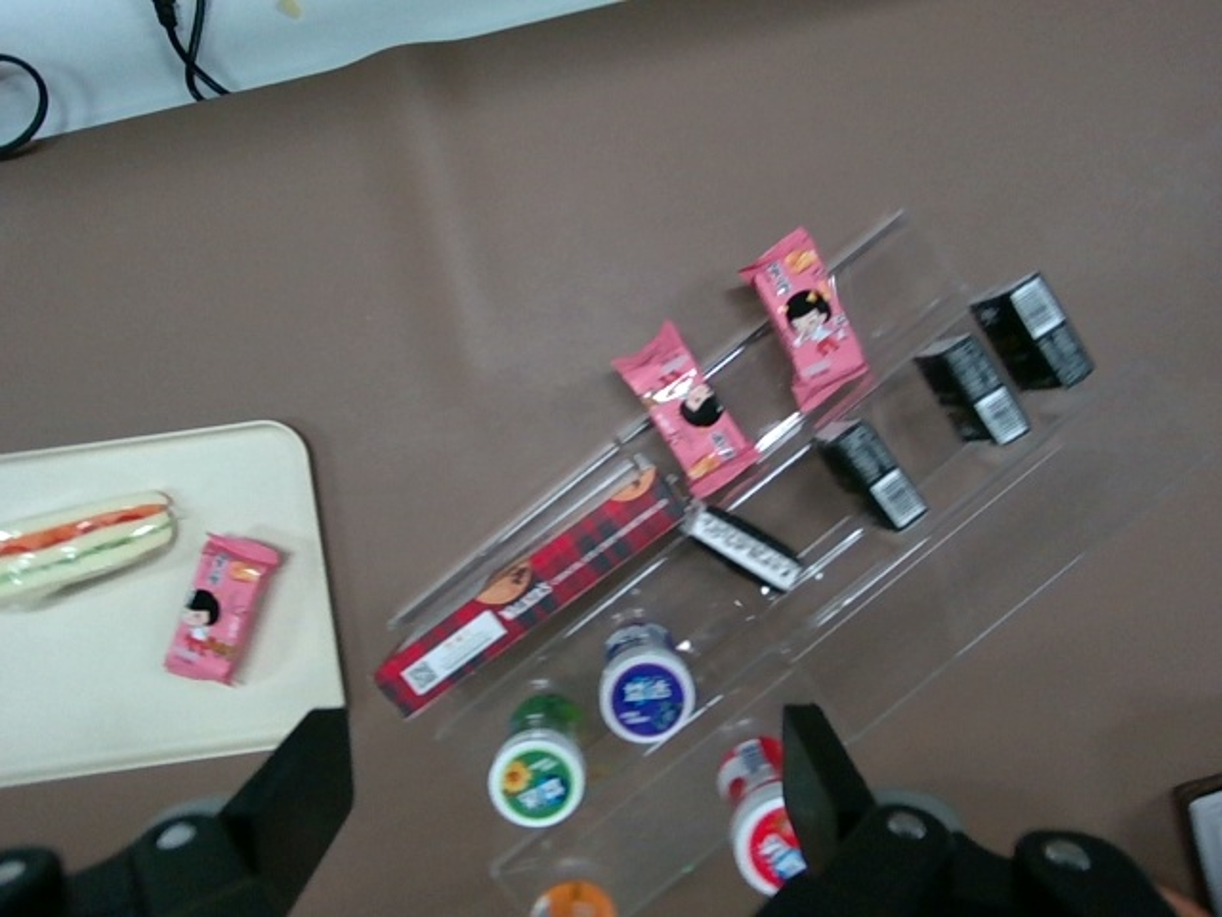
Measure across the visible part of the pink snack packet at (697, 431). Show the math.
Real span ≈ 11.5 cm
Endpoints: (643, 349), (730, 480)
Span in pixels = sqrt((730 - 643)^2 + (480 - 349)^2) = 157 px
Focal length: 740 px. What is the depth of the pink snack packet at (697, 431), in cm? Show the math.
Distance from the camera = focal length * real span / span in pixels = 740 * 11.5 / 157 = 54.2 cm
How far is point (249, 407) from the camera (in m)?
0.597
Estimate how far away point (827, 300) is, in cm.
53.2
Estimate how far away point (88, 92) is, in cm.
58.8
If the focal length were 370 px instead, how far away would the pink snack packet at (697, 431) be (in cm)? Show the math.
Distance from the camera = focal length * real span / span in pixels = 370 * 11.5 / 157 = 27.1 cm
